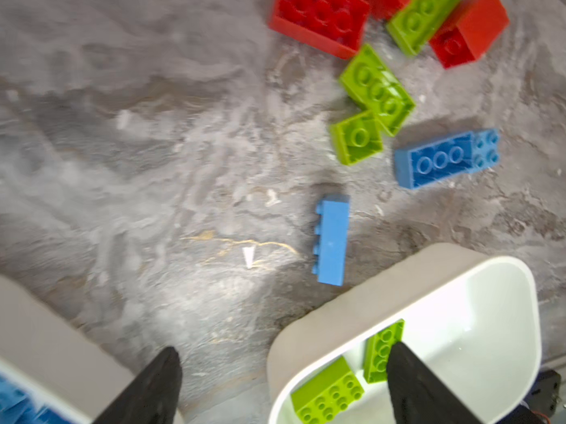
Does the hand show up to the right of the small lime green lego at (368, 80) in the frame?
Options: No | Yes
Answer:
No
Is 20 inches forward too short, in the sense that the gripper's fingertips would stop short of the small lime green lego at (368, 80)?
Options: No | Yes
Answer:
No
Can you tell me which way the gripper should slide sideways to line up with the blue lego at (333, 207)?
Options: right | left
Answer:
right
Is the gripper to the right of the red lego at (319, 15)?
Options: No | Yes
Answer:
No
Approaching the red lego at (319, 15): gripper down or up in the image?
Options: up | down
Answer:
up
Starting at the red lego at (319, 15) in the picture, would you move down or up to reach the small lime green lego at (368, 80)?
Options: down | up
Answer:
down
If the robot picked up the red lego at (319, 15), which way would it have to carry it in the image to reach the blue lego at (333, 207), down or up?
Options: down | up
Answer:
down
